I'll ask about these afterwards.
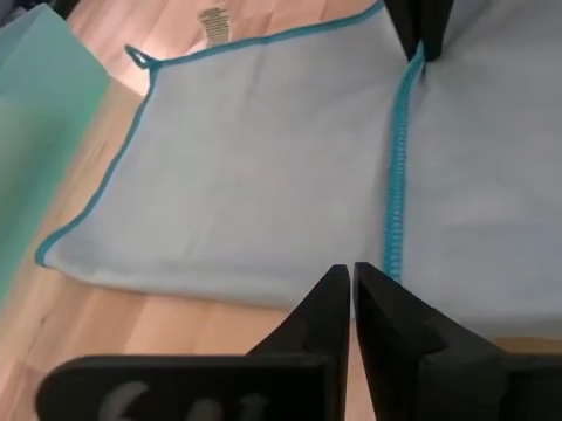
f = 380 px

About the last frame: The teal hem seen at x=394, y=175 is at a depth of 14.6cm.
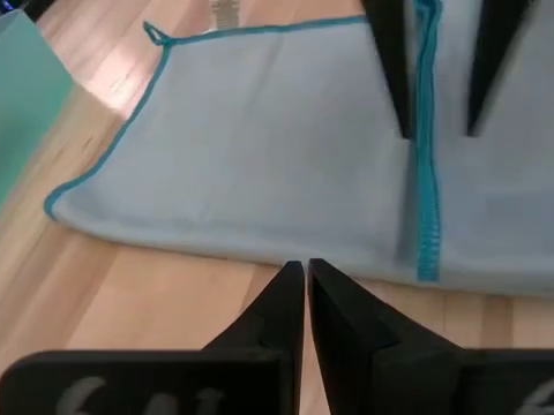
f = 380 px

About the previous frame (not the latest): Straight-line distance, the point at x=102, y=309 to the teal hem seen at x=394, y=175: 16.6cm.
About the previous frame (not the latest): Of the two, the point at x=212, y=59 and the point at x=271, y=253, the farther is the point at x=212, y=59.
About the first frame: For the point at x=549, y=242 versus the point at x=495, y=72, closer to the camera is the point at x=549, y=242.
